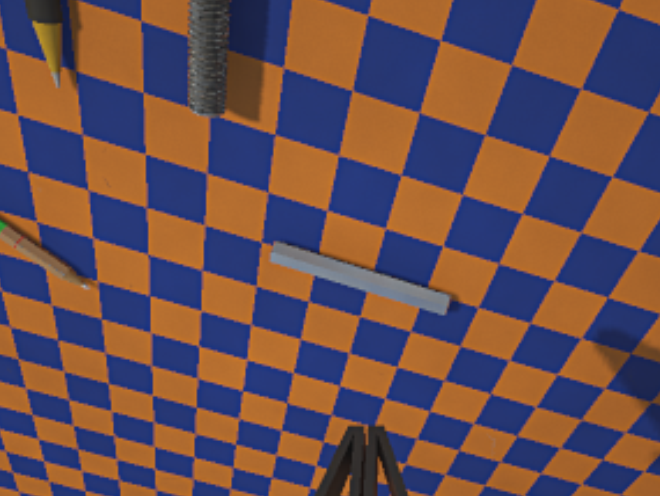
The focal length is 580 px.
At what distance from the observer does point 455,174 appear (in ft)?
0.688

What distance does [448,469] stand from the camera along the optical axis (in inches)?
11.74

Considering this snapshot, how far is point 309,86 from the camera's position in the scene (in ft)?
0.678

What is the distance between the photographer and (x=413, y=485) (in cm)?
31.2

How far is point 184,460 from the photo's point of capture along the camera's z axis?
343 millimetres

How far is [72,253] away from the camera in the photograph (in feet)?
0.892

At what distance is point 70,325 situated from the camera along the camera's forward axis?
11.73 inches

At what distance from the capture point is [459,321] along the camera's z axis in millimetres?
243

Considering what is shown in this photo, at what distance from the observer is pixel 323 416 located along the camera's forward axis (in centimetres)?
29.6
